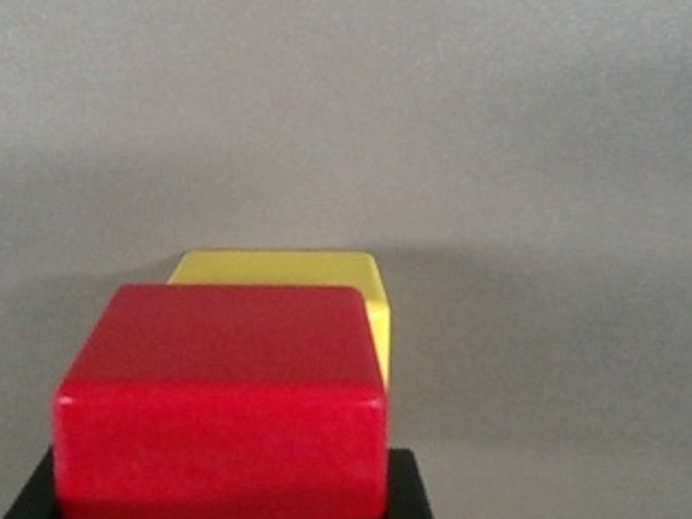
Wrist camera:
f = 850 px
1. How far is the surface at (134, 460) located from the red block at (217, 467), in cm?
1.3
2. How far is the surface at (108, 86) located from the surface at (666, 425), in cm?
17.7
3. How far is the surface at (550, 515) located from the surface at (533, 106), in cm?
11.5
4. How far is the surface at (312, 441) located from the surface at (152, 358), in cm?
2.9
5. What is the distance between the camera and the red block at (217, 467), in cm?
12.9
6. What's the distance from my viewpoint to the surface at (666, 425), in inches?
9.5
